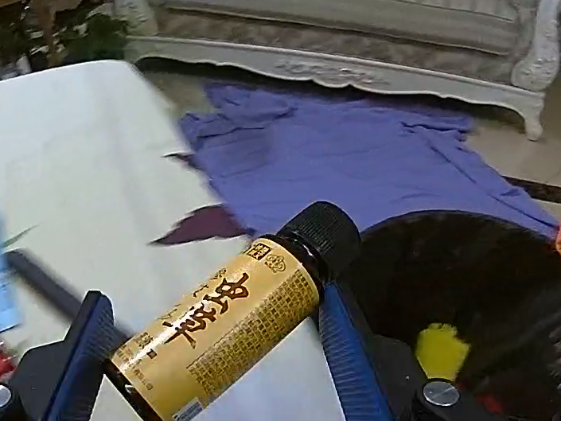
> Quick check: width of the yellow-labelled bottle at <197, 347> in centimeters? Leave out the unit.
2.2
